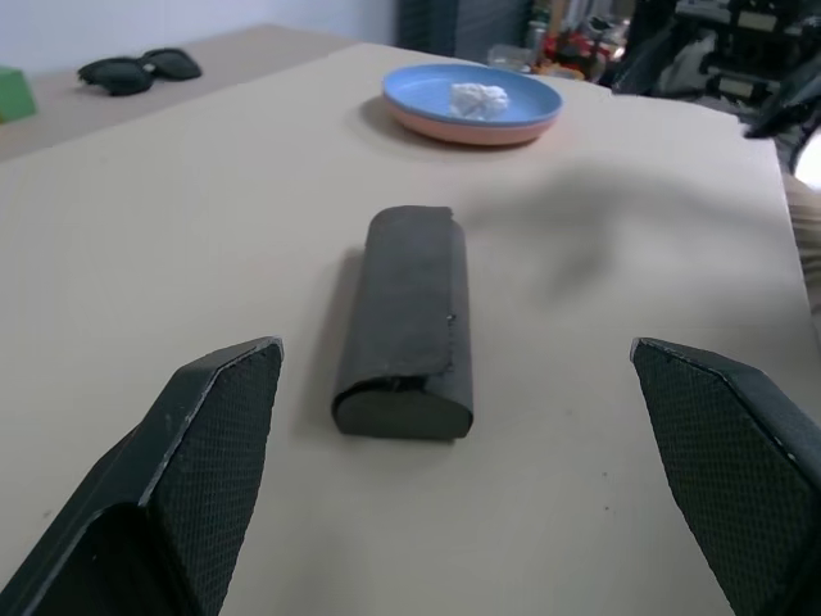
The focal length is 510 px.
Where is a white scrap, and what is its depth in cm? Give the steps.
Position in the image: (475, 102)
Edges: (450, 102), (508, 102)
Span in the image = 508 - 450 = 58 px
Actual span ≈ 5.8 cm
Distance = focal length · actual span / span in the image = 510 · 5.8 / 58 = 51.0 cm
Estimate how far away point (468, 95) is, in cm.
49.4
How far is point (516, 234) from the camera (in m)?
0.366
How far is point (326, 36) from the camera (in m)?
0.843
